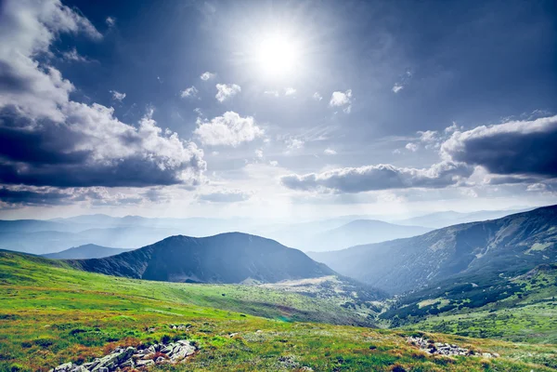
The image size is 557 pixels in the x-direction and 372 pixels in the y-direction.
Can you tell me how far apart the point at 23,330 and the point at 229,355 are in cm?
2701

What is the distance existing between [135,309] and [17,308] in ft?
79.1

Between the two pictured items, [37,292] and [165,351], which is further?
[37,292]

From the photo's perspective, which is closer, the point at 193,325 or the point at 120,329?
the point at 120,329

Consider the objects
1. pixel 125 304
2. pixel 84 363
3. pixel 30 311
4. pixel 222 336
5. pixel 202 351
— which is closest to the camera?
pixel 84 363

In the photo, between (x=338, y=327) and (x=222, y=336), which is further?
(x=338, y=327)

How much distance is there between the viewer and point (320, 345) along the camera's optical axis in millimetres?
36688

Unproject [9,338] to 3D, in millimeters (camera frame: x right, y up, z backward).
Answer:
(-31616, -17965, -31500)

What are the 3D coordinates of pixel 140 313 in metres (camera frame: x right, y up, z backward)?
(-31.16, -28.86, -60.53)

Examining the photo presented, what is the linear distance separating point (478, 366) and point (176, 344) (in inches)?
1328

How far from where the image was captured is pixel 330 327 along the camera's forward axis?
5744 cm

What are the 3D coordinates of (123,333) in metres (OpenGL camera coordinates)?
(-21.14, -20.01, -36.41)

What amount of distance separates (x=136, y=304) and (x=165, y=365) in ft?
202

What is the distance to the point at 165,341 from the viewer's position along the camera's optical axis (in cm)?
3466

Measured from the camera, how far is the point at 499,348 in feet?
120

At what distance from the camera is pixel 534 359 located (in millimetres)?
30000

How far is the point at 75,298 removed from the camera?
2921 inches

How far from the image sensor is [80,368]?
25750 mm

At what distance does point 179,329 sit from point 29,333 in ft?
60.5

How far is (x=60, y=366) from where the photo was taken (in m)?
25.7

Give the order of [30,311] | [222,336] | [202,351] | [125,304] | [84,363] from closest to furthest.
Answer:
[84,363] < [202,351] < [222,336] < [30,311] < [125,304]

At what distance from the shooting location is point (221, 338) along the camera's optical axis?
3884 centimetres

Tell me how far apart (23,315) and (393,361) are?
55237 millimetres
